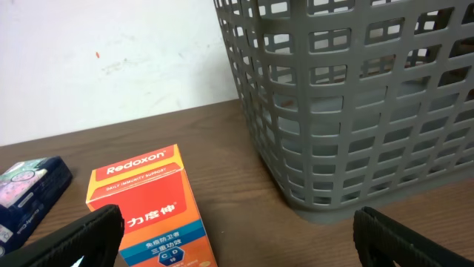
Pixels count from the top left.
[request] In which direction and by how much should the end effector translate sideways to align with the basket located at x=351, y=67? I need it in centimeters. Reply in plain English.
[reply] The horizontal offset in the image from the tool tip to the basket is 7.5 cm right.
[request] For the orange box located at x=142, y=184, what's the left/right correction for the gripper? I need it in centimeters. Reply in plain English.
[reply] The side offset from the fingertips to the orange box works out to 6.7 cm left.
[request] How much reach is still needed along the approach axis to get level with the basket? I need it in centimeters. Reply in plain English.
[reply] The along-axis distance from the fingertips to the basket works out to 9.1 cm.
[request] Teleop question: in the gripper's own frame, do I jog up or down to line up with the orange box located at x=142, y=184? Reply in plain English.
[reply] In gripper coordinates, the vertical direction toward the orange box located at x=142, y=184 is down.
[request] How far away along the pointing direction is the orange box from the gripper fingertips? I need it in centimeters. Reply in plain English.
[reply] The approach-axis offset between the TCP and the orange box is 6.4 cm.
